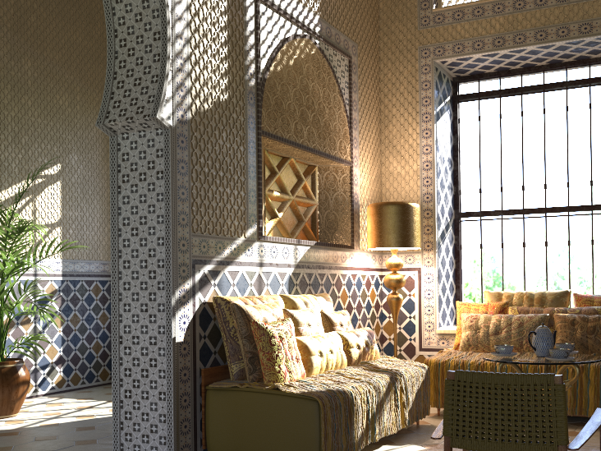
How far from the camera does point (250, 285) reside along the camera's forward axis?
25.3ft

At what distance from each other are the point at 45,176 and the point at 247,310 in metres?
6.43

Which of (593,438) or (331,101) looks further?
(331,101)

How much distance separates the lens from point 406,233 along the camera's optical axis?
9.70 m

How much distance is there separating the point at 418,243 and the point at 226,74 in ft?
12.3

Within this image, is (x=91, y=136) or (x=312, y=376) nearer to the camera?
(x=312, y=376)

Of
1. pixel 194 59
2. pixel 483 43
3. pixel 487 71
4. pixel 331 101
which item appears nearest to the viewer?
pixel 194 59

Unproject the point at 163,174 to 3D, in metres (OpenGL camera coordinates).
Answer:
(-1.21, 0.45, -6.62)

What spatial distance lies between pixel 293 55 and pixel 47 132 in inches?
204

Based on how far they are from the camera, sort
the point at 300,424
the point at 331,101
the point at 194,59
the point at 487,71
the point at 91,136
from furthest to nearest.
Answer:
the point at 91,136 → the point at 487,71 → the point at 331,101 → the point at 194,59 → the point at 300,424

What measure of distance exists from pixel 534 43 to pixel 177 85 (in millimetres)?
5584

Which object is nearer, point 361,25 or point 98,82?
point 361,25

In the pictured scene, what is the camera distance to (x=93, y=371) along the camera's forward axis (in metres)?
12.6

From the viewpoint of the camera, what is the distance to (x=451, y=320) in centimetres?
1106

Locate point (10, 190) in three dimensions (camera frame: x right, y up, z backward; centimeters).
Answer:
(-438, 52, -1137)

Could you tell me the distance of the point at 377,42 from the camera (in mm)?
11162

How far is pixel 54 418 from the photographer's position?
9524mm

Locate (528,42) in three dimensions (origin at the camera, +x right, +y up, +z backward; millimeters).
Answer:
(3162, 2534, -10134)

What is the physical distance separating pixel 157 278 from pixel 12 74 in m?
6.46

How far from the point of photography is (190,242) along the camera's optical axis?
6.82 meters

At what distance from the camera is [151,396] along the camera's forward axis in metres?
6.55

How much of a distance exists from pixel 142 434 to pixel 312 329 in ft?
6.73

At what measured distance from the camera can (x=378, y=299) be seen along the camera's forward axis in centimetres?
1076
